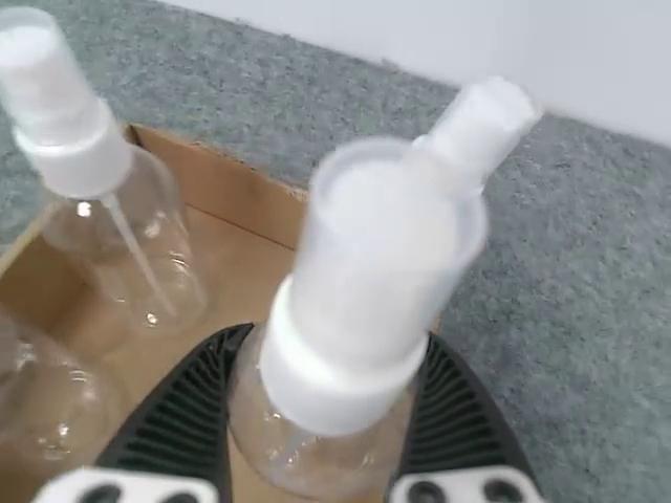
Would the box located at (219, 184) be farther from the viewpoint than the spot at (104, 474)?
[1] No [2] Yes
[2]
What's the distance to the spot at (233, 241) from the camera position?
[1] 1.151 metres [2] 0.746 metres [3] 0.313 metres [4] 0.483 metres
[3]
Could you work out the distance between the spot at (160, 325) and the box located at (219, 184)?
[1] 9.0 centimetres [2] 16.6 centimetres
[1]
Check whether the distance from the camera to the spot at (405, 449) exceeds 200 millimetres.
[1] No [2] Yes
[1]
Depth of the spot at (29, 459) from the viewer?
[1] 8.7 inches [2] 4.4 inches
[1]
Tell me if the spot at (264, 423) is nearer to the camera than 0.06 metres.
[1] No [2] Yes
[1]
